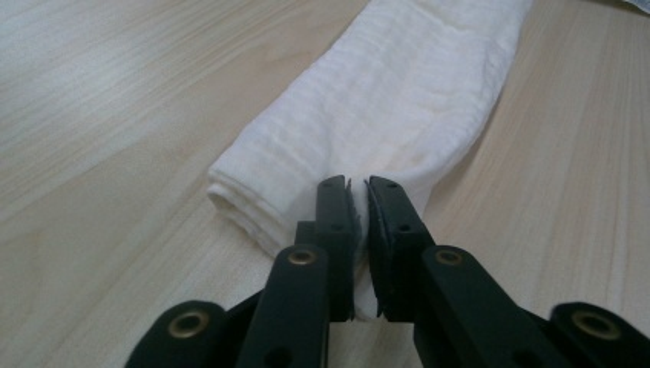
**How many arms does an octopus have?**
An octopus has eight arms.

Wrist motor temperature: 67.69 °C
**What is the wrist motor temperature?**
67.69 °C

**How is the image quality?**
Slightly soft and grainy

**Farther one, the point at (155,29) or the point at (535,200)?**
The point at (155,29) lies farther out.

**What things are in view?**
A white cloth, a black gripper and a wooden surface

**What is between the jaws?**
Part of the white cloth is between the black gripper's jaws.

**Is the distance from the camera to the point at (59,339) smaller than the distance from the camera to the cloth at (399,98)? True or false?**
true

**What's the distance from my viewpoint to the point at (198,284)? No need to be exact.**
Approximately 11 centimeters.

